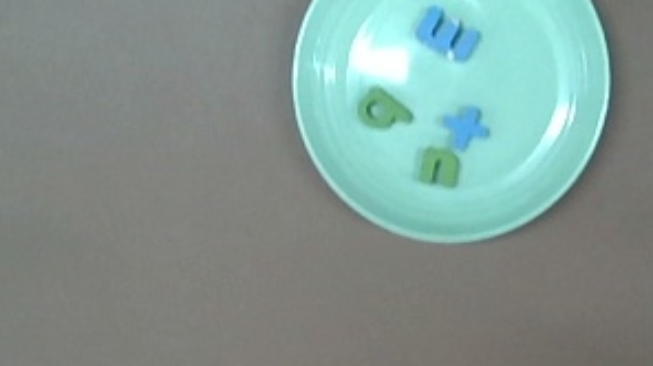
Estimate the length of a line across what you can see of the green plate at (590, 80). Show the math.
Real size ≈ 20.0 cm
Opposite edges: (292, 80), (609, 80)
Size in pixels = 609 − 292 = 317 px
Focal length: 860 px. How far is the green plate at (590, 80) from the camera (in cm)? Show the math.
Distance from the camera = focal length × real size ÷ size in pixels = 860 × 20.0 ÷ 317 = 54.3 cm
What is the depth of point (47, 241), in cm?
59.8
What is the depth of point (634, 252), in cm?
58.1
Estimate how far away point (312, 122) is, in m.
0.55
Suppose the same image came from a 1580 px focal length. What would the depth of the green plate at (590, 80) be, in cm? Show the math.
Distance from the camera = focal length × real size ÷ size in pixels = 1580 × 20.0 ÷ 317 = 99.7 cm
